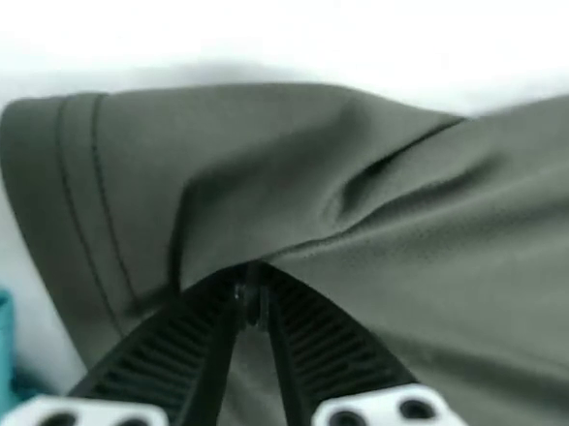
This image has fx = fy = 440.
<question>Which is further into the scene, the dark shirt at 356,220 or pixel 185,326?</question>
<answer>the dark shirt at 356,220</answer>
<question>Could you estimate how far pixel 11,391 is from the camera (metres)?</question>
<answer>~0.114m</answer>
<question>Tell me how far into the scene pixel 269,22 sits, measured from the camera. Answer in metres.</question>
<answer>~0.099m</answer>
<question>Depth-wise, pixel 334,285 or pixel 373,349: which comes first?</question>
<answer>pixel 373,349</answer>
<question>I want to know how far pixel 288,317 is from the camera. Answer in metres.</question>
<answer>~0.103m</answer>
